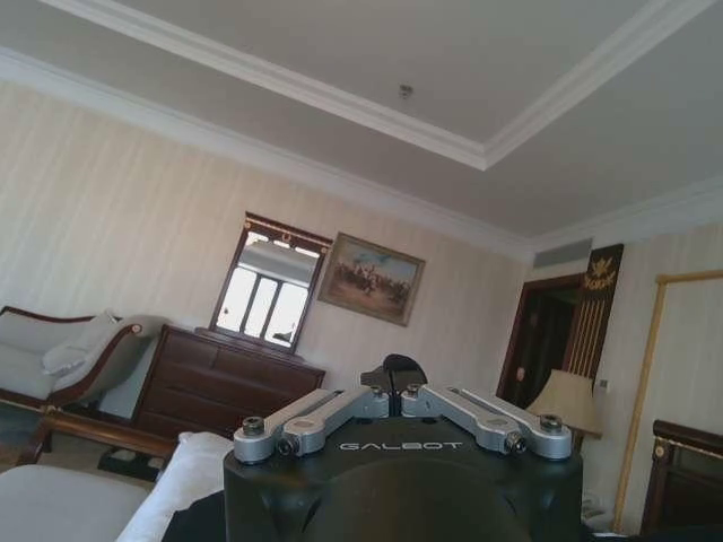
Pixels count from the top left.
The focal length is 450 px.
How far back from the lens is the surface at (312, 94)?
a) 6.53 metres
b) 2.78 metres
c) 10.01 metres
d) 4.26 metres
b
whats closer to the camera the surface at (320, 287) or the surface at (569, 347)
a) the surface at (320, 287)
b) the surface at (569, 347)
b
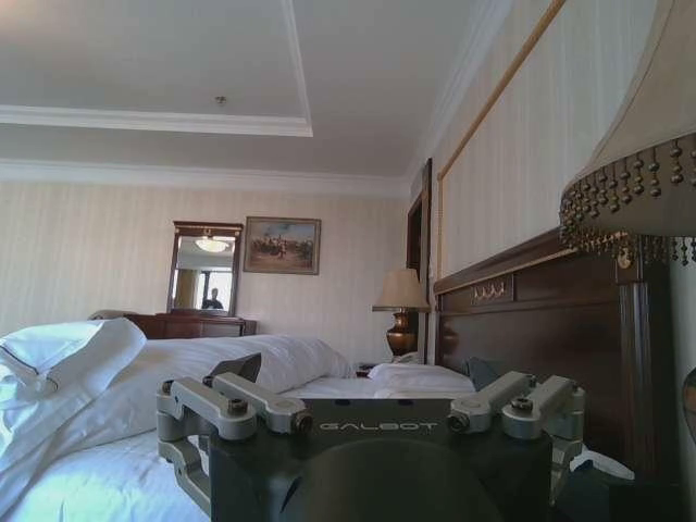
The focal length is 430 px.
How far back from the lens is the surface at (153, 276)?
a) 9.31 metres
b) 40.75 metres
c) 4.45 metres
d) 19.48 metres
c
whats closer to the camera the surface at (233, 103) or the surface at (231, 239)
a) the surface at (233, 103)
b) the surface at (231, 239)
a
